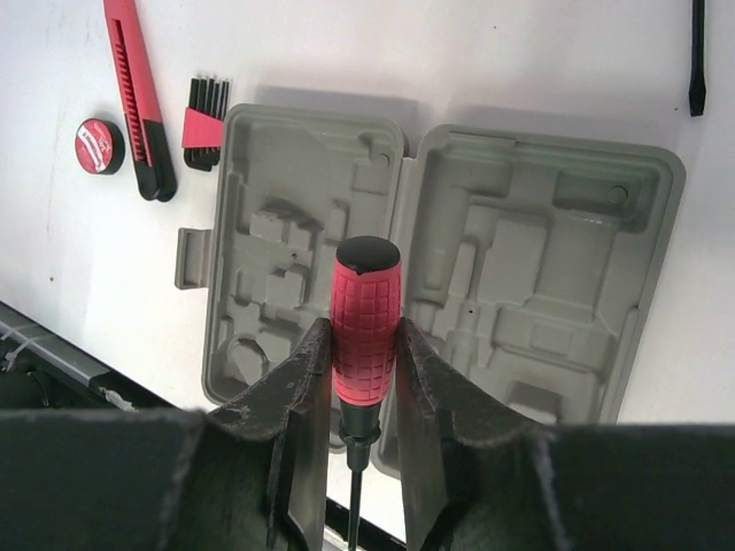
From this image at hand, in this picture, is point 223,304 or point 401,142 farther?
point 223,304

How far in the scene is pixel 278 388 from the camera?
3.47 inches

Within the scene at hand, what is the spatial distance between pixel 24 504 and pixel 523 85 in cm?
25.4

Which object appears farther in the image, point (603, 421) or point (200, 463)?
point (603, 421)

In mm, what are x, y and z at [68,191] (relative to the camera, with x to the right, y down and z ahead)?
(-261, -72, 382)

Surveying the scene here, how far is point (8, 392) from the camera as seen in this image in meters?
0.384

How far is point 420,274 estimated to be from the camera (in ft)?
0.831

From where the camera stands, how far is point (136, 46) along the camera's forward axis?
0.322 meters

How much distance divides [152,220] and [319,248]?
0.510 ft

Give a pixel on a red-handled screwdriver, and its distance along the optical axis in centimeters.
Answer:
(364, 317), 13.0 centimeters

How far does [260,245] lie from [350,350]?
17.9 centimetres

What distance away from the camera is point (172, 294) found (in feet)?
1.143

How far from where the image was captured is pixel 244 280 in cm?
30.9

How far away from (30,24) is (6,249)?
204 mm

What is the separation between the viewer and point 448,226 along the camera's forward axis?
24.7 cm

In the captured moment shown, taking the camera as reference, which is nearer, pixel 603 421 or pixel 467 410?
pixel 467 410

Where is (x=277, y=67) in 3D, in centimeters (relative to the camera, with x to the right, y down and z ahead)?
(-6.1, -13.4, 28.8)

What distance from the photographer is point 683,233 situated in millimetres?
212
